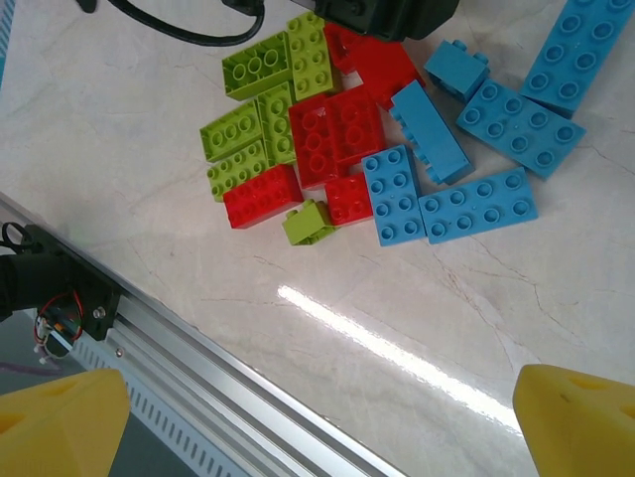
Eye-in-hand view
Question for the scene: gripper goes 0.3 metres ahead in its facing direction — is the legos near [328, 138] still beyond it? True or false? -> false
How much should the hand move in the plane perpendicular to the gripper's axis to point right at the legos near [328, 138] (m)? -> 0.009 metres right and 0.013 metres up, roughly.
